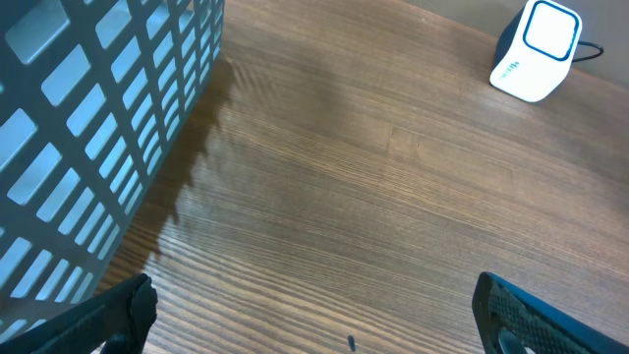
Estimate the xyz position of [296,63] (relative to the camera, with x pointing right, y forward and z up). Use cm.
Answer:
(-2.5, 42.5, 15.2)

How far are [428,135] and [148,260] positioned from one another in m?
0.35

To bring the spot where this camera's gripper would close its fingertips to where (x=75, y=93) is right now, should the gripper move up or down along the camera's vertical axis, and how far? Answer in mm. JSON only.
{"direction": "up", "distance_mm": 70}

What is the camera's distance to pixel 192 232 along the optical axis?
0.971 ft

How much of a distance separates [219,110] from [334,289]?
0.23 meters

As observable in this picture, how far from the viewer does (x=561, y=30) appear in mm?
457

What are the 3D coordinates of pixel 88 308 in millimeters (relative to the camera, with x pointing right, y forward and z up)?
(-51, 71, -29)

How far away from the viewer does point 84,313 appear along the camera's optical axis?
6.9 cm

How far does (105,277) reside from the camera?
0.26m

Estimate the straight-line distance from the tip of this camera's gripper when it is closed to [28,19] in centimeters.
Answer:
12.5

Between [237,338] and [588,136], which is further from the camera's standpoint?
[588,136]

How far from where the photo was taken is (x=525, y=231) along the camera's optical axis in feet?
1.23

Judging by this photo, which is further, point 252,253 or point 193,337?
point 252,253

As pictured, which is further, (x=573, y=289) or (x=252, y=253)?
(x=573, y=289)

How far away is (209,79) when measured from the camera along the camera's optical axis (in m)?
0.38

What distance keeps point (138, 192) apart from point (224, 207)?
0.270 feet

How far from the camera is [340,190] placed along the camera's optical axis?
1.148 feet

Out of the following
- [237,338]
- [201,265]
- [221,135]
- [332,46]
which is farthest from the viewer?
[332,46]

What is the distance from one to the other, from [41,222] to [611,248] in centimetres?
55.5

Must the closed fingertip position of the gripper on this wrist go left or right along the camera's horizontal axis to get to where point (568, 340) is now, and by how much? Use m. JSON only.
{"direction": "right", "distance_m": 0.049}

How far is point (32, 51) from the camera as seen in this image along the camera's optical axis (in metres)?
0.11

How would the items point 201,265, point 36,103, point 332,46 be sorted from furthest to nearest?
point 332,46, point 201,265, point 36,103

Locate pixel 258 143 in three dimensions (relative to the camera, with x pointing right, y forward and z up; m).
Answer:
(-0.063, 0.356, 0.039)

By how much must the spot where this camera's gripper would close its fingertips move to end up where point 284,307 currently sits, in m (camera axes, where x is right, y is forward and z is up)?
(-0.026, 0.188, -0.082)

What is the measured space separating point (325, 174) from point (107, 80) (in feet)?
0.77

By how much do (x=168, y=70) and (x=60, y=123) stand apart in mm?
106

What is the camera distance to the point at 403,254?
12.99 inches
